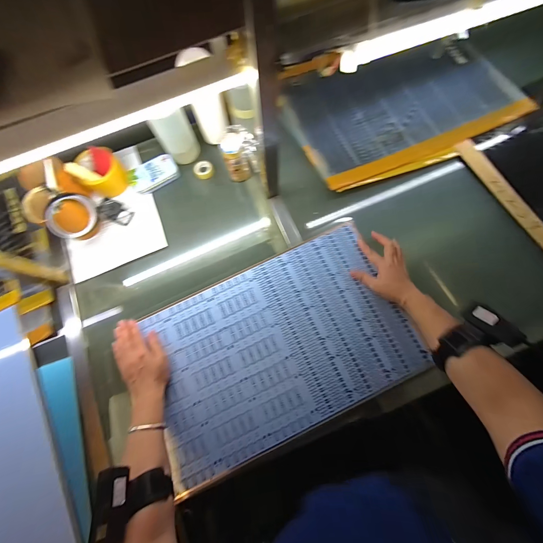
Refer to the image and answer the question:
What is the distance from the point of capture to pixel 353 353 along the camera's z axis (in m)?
0.474

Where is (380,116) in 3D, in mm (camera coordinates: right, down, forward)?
(282, -400, 612)

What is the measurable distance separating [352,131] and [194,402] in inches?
28.32

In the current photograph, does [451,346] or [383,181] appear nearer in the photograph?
[451,346]

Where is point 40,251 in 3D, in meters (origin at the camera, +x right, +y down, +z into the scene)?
(-0.529, -0.046, 0.544)

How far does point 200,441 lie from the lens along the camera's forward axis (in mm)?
452

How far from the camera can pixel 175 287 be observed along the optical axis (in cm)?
53.3

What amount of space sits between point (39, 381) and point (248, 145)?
2.116 ft

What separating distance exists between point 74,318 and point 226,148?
495mm

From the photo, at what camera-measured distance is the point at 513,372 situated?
0.299 meters

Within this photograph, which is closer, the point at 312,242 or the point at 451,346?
the point at 451,346

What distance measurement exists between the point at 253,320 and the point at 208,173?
0.370m

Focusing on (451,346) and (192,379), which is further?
(192,379)

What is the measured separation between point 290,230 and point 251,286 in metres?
0.157

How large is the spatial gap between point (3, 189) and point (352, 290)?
2.815 feet

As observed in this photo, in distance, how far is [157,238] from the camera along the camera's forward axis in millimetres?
549

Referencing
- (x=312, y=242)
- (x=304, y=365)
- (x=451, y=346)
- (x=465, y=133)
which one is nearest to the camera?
(x=451, y=346)

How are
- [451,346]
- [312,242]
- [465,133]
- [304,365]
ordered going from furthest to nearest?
[465,133]
[312,242]
[304,365]
[451,346]

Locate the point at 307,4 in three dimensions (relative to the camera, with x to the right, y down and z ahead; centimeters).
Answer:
(4.1, -30.2, 26.6)

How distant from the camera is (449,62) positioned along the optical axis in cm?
65.4

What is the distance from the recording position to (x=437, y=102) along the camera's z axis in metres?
0.619

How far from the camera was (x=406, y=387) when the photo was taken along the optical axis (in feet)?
1.520

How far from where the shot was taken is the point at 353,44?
301 mm
